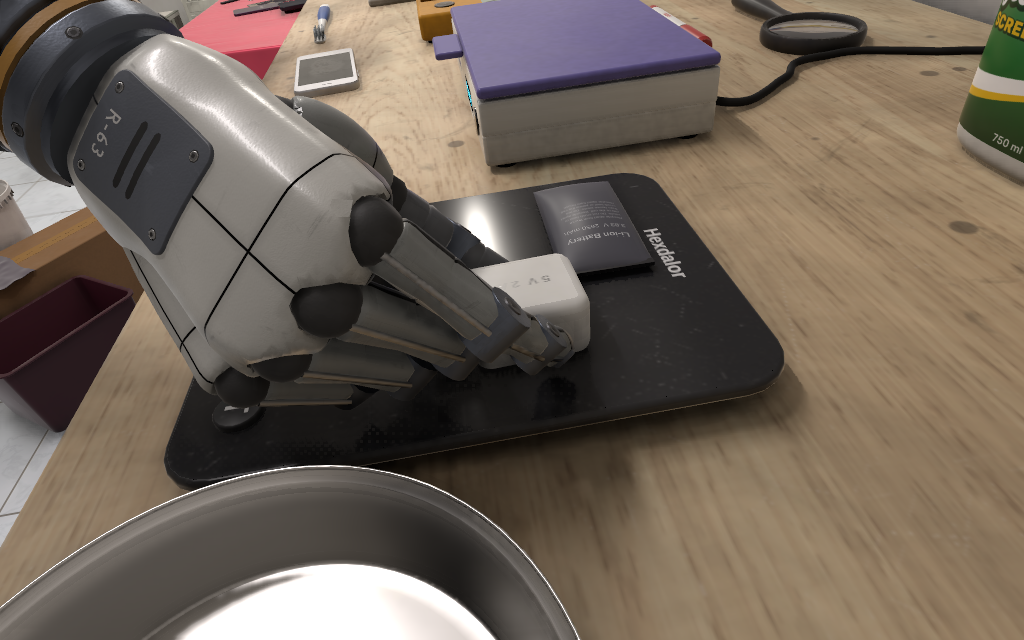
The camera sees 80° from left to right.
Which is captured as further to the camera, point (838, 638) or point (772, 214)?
point (772, 214)

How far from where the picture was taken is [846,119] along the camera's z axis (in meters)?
0.404

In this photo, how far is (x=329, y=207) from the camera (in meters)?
0.142

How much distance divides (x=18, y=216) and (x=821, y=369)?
226.0 cm

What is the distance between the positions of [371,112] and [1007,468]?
467mm

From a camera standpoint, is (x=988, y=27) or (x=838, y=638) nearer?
(x=838, y=638)

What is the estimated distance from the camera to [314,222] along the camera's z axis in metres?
0.142

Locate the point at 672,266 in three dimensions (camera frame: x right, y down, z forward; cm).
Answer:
(6.9, -2.3, 26.3)

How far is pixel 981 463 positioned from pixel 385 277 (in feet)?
0.635

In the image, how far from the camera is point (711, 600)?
0.170 m

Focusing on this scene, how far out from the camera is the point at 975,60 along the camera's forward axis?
0.463 metres

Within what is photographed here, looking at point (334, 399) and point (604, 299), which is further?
point (604, 299)

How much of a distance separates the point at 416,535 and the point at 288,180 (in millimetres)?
96

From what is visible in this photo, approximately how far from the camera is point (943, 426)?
0.207 meters

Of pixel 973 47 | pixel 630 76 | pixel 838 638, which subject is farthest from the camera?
pixel 973 47

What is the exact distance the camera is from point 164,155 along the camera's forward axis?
157 millimetres

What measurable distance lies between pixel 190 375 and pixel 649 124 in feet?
0.973

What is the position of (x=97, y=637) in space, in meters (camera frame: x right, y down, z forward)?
(-0.106, 0.081, 0.156)

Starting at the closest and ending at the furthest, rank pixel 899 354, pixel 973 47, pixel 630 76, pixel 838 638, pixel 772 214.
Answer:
1. pixel 838 638
2. pixel 899 354
3. pixel 772 214
4. pixel 630 76
5. pixel 973 47

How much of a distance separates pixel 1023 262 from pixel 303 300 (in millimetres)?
303

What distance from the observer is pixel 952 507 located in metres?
0.184

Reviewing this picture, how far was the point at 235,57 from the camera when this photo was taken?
1.558m

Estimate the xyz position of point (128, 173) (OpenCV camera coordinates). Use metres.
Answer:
(-0.100, -0.038, 0.161)
